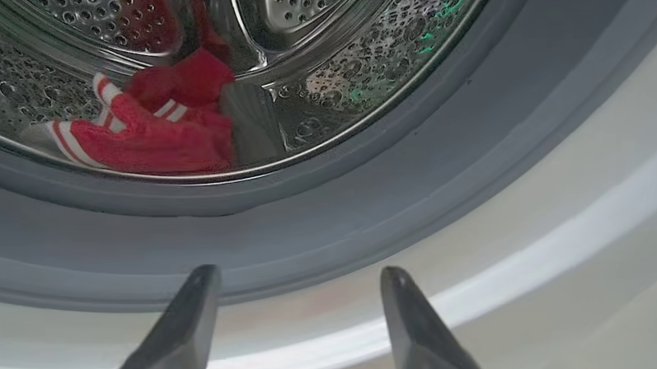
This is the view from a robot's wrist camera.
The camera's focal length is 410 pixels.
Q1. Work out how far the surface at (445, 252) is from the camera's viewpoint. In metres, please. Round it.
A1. Its depth is about 0.20m.

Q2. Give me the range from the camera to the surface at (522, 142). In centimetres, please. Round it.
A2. Depth: 15cm.

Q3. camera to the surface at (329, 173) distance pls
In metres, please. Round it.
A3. Somewhere near 0.20m.

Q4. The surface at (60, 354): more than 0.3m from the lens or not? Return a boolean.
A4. false

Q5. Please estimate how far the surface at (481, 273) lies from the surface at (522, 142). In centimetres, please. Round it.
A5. I'd say 10cm.

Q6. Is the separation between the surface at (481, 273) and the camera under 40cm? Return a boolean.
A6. true

